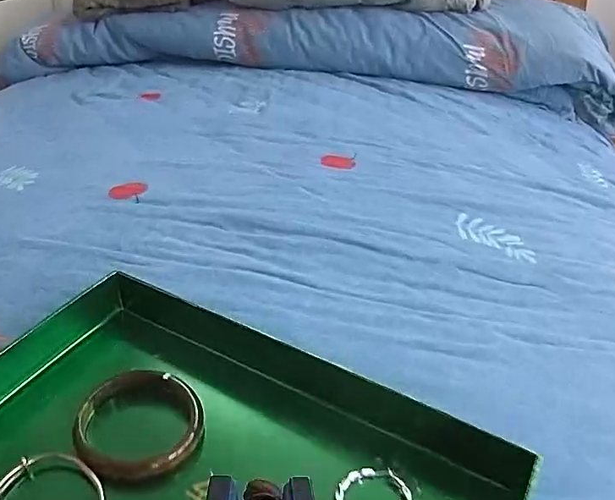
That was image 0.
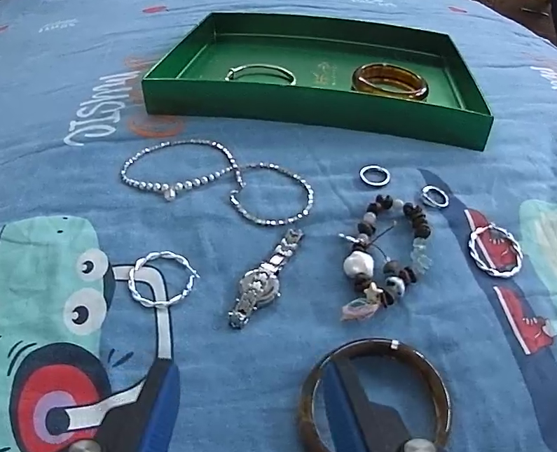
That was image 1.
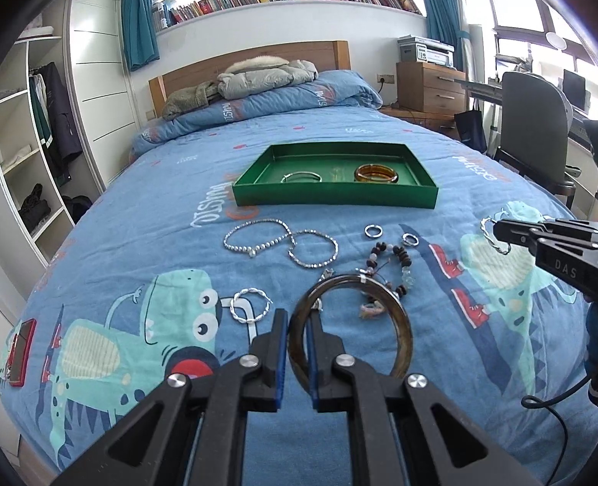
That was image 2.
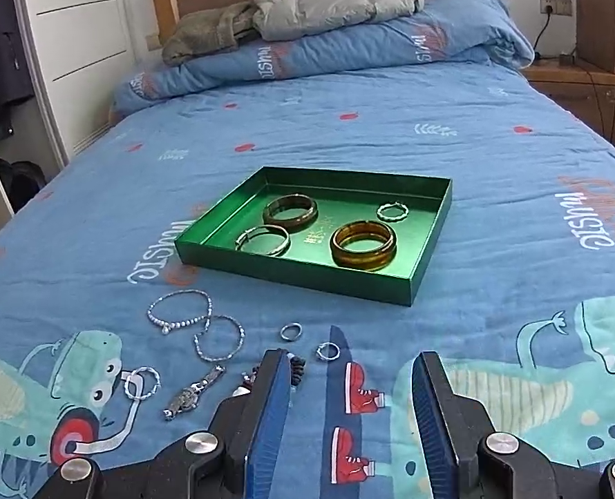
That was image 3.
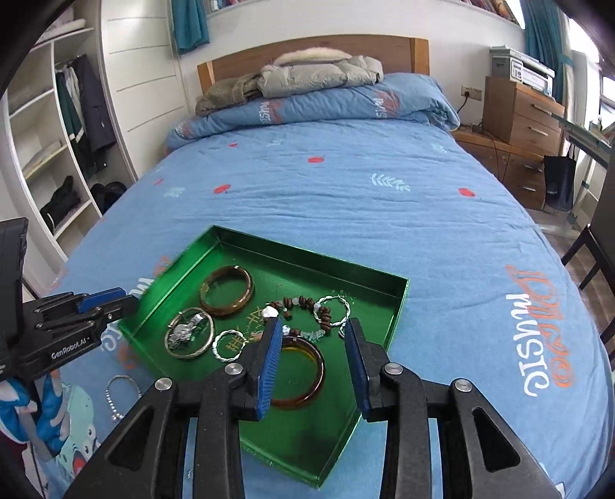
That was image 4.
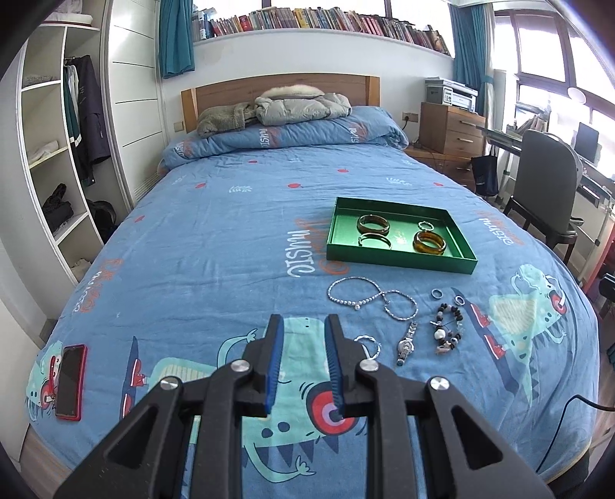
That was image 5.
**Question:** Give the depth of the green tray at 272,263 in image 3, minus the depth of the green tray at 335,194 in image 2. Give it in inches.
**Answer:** 5.5in

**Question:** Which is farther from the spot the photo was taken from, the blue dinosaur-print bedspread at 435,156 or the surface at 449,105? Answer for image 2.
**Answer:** The surface at 449,105

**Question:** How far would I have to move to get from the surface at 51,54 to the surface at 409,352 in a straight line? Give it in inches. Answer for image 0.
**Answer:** 47.1in

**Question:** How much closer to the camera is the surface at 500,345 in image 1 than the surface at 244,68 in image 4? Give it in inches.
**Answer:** 36.9in

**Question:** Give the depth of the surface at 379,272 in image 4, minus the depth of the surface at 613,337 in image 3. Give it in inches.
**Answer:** -2.2in

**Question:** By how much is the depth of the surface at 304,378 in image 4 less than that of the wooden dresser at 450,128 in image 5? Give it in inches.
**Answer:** 47.5in

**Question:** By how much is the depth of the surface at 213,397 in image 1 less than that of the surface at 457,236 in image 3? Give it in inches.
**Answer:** 11.2in

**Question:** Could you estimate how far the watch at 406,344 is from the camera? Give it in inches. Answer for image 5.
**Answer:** 11.4in

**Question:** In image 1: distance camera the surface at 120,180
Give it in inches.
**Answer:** 12.0in

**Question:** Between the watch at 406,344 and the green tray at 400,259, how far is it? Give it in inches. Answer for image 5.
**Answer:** 6.4in

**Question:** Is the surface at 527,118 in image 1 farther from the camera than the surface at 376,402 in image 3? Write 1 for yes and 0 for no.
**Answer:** 1

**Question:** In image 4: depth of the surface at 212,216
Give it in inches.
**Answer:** 17.3in

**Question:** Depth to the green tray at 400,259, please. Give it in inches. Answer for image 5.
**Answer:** 15.7in

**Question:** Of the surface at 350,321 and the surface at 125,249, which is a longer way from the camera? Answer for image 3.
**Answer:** The surface at 125,249

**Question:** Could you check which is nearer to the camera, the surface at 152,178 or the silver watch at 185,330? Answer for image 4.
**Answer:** The silver watch at 185,330

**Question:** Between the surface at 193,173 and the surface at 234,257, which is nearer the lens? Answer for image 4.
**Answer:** The surface at 234,257

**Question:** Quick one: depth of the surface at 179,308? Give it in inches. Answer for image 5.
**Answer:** 14.0in

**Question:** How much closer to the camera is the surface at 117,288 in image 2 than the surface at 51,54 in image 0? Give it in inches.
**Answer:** 34.8in

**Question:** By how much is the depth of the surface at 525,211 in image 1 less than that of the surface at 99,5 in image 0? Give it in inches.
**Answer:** 32.3in

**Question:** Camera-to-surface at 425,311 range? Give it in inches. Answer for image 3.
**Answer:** 15.4in

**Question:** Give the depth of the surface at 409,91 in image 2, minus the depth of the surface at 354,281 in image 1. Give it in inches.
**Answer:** 48.9in

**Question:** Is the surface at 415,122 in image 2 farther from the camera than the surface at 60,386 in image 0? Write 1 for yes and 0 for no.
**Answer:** 1

